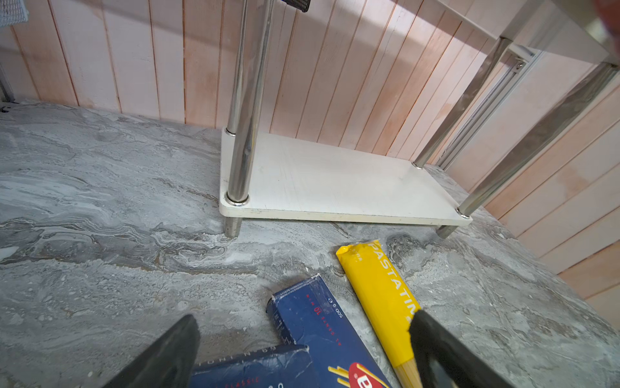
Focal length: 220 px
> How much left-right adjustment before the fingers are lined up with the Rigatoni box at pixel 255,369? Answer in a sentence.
Compared with the fingertips, the Rigatoni box at pixel 255,369 sits off to the side by 0.034 metres to the left.
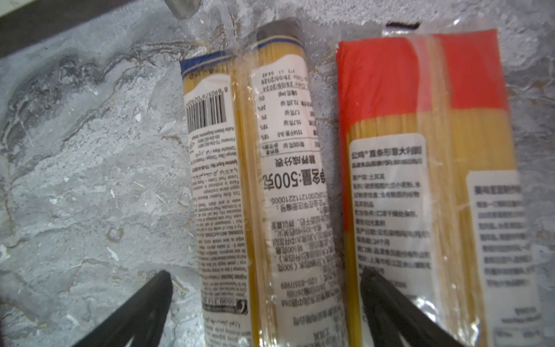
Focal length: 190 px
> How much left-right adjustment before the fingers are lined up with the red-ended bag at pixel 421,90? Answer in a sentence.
Compared with the fingertips, the red-ended bag at pixel 421,90 sits off to the side by 0.080 metres to the right.
